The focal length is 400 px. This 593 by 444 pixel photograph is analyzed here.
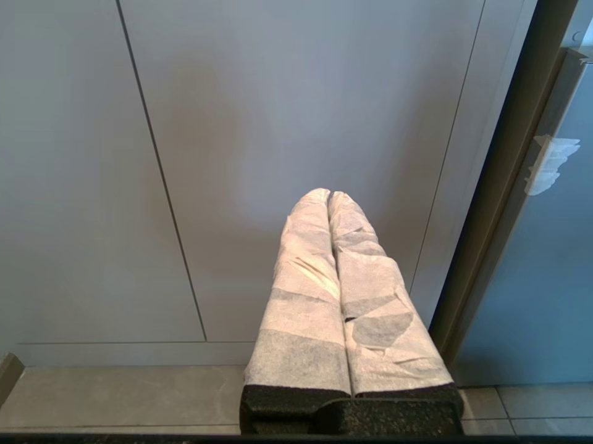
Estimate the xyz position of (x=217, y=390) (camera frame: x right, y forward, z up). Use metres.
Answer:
(-0.189, 0.954, -0.403)

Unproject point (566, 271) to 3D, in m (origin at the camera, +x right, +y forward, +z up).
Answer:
(0.456, 0.684, -0.083)

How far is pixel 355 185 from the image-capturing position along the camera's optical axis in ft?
2.180

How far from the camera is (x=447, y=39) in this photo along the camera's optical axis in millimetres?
524

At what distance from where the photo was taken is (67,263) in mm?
751

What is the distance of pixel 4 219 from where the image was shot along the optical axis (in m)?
0.677

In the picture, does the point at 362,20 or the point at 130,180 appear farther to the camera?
the point at 130,180

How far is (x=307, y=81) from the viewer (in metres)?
0.551

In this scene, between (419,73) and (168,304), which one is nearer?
(419,73)

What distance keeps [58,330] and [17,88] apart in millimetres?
567

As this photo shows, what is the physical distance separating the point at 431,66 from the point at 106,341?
872 millimetres

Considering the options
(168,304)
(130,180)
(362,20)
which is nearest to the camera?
(362,20)

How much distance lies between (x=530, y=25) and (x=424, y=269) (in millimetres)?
447

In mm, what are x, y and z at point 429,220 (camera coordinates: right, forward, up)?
(236, 721, 3)

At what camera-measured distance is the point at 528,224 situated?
24.24 inches

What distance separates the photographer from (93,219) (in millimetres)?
688

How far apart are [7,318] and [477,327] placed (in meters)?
0.971

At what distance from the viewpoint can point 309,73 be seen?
543 millimetres

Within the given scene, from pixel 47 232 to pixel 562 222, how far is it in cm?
84.6

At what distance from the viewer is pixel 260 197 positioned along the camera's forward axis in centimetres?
67.4

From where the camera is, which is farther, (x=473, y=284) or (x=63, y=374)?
(x=63, y=374)

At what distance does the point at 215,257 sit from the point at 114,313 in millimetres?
285

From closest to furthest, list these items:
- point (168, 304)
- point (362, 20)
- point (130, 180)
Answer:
1. point (362, 20)
2. point (130, 180)
3. point (168, 304)
